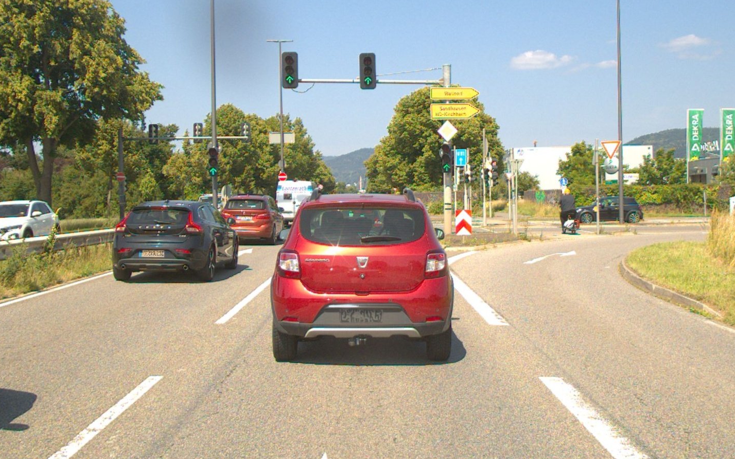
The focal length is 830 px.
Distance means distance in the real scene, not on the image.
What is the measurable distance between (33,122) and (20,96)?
3.50 metres

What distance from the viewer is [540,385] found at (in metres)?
6.87

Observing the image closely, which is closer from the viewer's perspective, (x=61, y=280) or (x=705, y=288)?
(x=705, y=288)

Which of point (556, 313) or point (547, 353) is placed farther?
point (556, 313)

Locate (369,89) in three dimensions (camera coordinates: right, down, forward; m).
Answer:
(0.08, -5.39, 33.39)

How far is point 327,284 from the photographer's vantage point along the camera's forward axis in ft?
23.9

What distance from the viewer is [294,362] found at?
761 cm

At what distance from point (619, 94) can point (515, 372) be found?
37.8 metres

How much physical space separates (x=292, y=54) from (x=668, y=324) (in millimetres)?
25403

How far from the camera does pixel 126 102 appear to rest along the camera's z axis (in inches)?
2188

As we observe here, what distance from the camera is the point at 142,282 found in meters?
15.1

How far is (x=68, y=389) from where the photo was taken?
6.82m

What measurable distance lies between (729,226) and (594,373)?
12540mm

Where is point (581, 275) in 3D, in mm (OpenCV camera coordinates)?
(4332, 882, 16749)

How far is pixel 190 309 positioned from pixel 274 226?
1543 cm

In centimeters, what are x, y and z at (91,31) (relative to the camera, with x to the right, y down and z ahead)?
(-1743, -1194, 5248)

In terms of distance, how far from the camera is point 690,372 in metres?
7.40

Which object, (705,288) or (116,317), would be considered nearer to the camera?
(116,317)

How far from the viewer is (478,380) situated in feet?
23.7

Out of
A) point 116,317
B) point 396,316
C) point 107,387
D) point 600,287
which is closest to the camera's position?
point 107,387

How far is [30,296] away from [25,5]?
134 ft

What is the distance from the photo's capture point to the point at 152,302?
1220 cm

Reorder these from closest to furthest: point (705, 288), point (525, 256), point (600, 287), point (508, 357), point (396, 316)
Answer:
1. point (396, 316)
2. point (508, 357)
3. point (705, 288)
4. point (600, 287)
5. point (525, 256)
